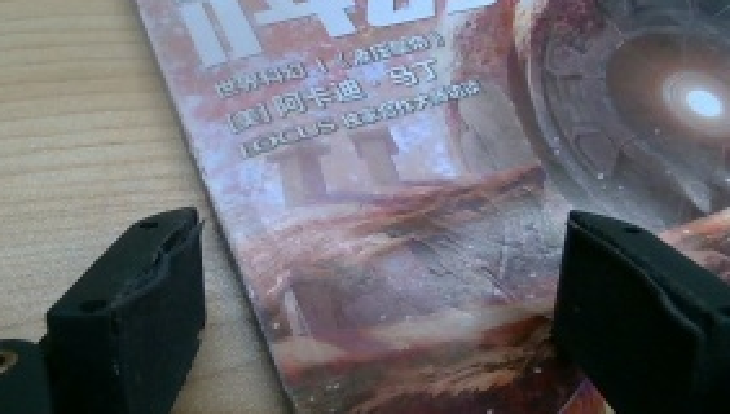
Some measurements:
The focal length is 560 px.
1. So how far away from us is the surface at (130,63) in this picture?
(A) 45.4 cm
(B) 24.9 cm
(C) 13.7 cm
(C)
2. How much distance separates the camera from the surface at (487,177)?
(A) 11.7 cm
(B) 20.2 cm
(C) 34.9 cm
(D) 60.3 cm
(A)
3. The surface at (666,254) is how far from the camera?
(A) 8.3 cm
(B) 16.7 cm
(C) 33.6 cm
(A)
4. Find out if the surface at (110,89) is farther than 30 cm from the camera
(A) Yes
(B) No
(B)
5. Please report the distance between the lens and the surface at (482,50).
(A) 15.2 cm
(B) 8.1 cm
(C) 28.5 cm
(A)
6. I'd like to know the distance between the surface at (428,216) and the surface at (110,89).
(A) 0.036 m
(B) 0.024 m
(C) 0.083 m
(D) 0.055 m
(C)
